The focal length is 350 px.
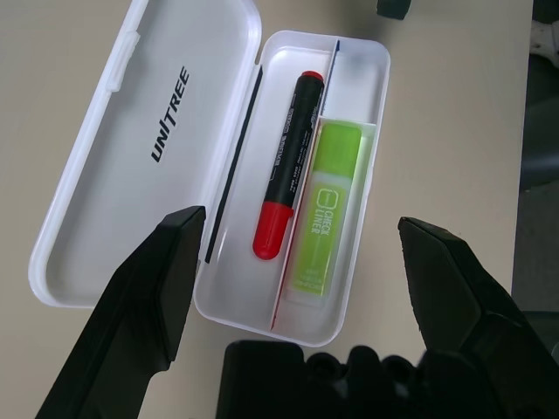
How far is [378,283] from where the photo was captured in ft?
0.662

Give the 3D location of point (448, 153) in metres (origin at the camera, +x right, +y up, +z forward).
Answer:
(0.108, 0.037, 0.219)

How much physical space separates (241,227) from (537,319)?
29.2 cm

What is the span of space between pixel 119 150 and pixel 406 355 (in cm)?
18.0

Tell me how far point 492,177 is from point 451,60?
8.8 cm

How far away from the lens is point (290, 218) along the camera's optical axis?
0.682 ft

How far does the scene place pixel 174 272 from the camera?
0.297ft

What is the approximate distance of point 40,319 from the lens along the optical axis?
217 millimetres

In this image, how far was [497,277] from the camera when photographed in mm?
197

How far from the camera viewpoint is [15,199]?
0.244 m

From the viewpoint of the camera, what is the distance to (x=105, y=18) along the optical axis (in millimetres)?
280

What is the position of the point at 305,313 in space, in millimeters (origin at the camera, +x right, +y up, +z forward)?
(15, -58, 197)

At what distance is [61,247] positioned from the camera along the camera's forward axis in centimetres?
12.9

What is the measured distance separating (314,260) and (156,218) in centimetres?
8.7

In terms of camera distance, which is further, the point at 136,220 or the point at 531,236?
the point at 531,236

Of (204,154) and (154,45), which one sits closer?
(154,45)

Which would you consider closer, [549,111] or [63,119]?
[63,119]

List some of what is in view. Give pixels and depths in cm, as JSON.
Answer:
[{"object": "lime-green stick", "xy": [322, 219], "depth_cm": 19.6}, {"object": "red marker", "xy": [284, 180], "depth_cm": 20.2}]
